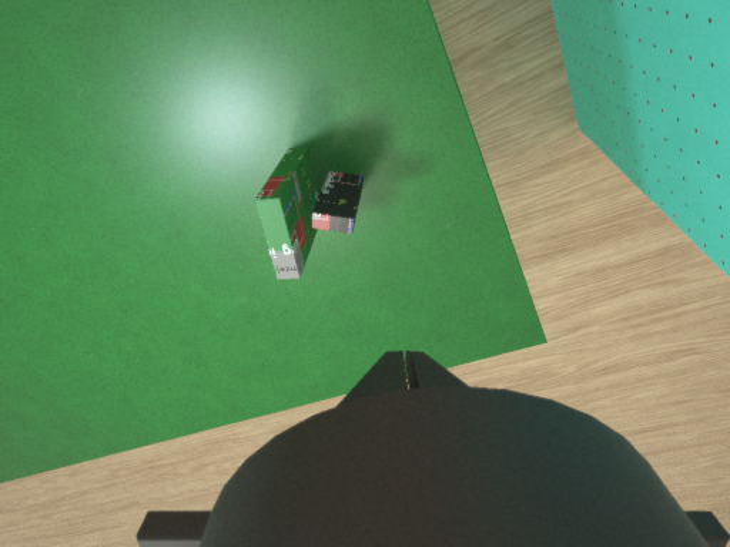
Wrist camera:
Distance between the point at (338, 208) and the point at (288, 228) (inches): 3
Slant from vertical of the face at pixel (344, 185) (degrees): 0
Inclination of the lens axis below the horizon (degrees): 55
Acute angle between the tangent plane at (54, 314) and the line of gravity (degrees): 90
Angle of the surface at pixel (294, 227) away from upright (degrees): 1
